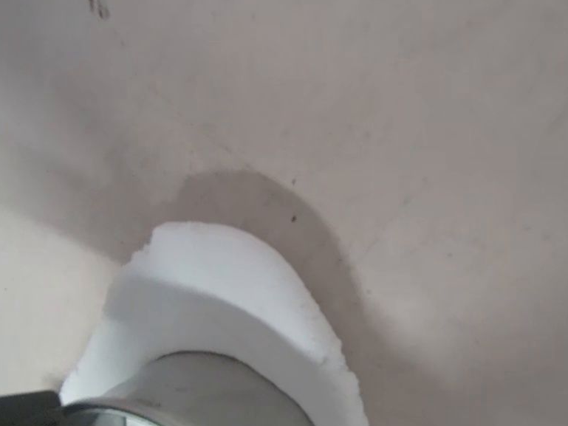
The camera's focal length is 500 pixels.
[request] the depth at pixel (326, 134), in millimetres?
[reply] 99 mm
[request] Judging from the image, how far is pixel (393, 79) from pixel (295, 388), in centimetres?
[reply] 6.1 cm
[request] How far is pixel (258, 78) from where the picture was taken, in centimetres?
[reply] 10.2 cm
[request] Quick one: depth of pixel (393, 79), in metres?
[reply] 0.093 m
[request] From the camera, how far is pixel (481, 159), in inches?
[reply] 3.6 in
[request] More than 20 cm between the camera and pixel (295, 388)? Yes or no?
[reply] no
